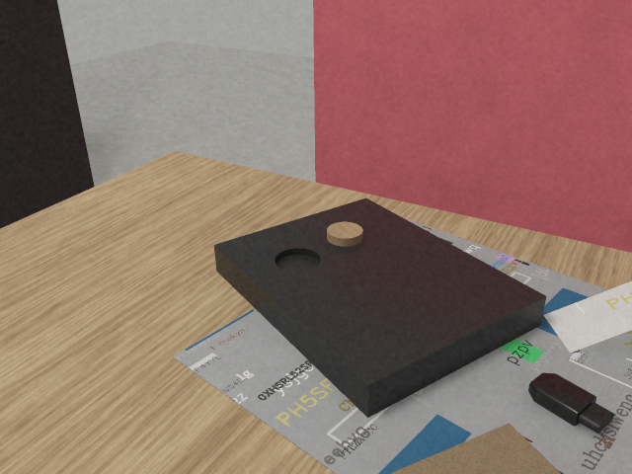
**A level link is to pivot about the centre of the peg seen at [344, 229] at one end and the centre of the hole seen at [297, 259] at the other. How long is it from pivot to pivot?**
1.9 inches

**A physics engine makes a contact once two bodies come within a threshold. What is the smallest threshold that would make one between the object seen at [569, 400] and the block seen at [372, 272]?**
1.5 inches

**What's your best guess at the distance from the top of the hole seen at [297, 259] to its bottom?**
0.2 inches

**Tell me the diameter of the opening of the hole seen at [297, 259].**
1.3 inches

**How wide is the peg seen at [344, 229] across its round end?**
1.1 inches

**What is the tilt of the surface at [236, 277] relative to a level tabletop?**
90°

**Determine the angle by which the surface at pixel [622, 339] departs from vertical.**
1°

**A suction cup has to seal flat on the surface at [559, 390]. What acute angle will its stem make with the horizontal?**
90°

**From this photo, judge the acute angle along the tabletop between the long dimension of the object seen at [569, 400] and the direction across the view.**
50°

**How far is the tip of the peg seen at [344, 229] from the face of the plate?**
0.3 inches

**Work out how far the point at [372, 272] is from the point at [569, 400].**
6.0 inches

